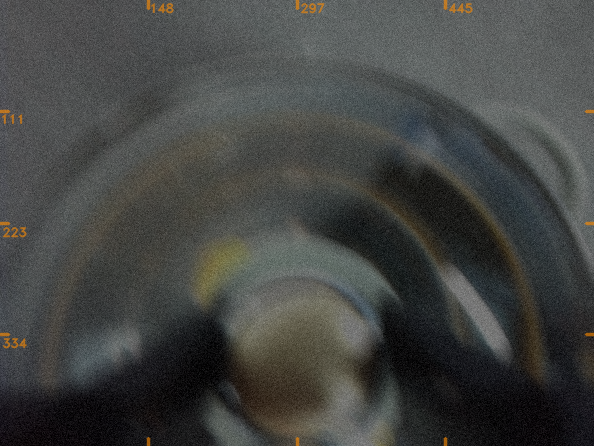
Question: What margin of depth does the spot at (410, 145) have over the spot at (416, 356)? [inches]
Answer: 3.0

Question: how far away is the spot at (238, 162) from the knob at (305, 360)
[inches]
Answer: 4.3

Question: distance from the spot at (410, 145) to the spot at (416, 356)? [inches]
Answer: 4.0

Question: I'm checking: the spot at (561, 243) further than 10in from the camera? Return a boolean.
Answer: False

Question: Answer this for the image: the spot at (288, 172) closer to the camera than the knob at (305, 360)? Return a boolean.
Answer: False

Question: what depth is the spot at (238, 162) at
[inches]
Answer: 7.4

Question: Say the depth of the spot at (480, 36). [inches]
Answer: 12.4

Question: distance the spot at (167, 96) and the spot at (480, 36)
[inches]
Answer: 10.0

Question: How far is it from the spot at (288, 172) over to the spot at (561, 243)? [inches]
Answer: 4.5

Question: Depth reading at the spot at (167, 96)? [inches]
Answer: 6.5

